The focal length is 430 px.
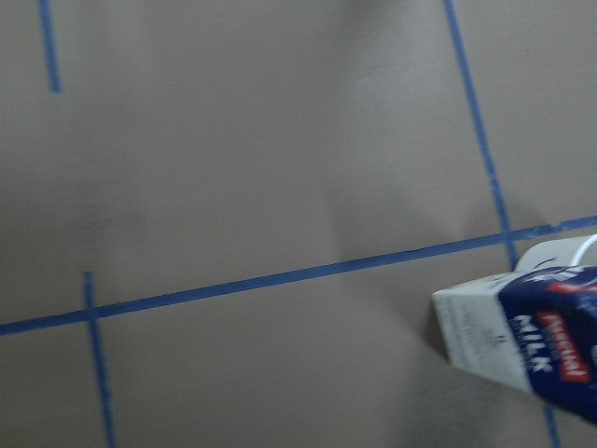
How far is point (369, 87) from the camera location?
0.430m

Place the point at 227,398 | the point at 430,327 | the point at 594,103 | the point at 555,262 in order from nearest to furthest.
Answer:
the point at 555,262 → the point at 227,398 → the point at 430,327 → the point at 594,103

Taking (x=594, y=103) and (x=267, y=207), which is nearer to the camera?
(x=267, y=207)

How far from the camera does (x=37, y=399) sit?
14.54 inches

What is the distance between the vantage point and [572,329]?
254 millimetres

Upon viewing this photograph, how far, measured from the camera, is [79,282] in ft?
1.259

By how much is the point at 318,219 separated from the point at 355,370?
14.2 cm

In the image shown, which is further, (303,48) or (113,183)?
(303,48)

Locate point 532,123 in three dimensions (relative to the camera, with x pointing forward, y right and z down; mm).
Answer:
(443, 238, -105)

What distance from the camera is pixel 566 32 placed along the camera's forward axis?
1.504ft

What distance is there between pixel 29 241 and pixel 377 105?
34.6cm

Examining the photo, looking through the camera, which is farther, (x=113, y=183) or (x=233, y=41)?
(x=233, y=41)

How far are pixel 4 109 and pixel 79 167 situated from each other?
8.7 cm

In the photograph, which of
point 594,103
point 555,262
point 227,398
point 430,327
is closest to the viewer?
point 555,262

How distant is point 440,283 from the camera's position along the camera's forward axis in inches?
16.32

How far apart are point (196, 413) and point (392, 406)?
17.6 centimetres

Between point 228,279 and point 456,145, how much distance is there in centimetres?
25.9

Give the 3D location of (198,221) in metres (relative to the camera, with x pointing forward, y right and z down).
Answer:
(0.399, -0.093, -0.005)

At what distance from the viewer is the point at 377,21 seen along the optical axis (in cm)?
43.9

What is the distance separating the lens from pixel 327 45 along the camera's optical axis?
1.414ft

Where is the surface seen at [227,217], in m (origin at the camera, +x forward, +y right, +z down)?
(0.402, -0.067, -0.009)

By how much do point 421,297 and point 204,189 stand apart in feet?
0.746

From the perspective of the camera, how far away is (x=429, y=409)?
399 millimetres
